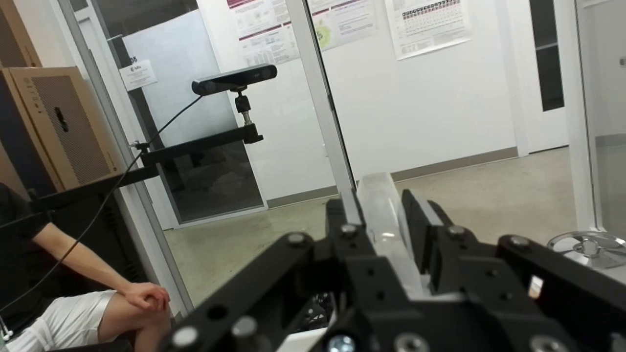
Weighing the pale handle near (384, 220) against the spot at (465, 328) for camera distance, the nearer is the spot at (465, 328).
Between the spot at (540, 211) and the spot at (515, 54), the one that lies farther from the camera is the spot at (515, 54).
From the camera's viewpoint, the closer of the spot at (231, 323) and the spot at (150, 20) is the spot at (231, 323).
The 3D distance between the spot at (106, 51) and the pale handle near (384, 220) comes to 388 cm.
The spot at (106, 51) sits 331 cm from the camera.
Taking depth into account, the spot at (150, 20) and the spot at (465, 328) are 375 cm apart.
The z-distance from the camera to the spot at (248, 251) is 303 cm.
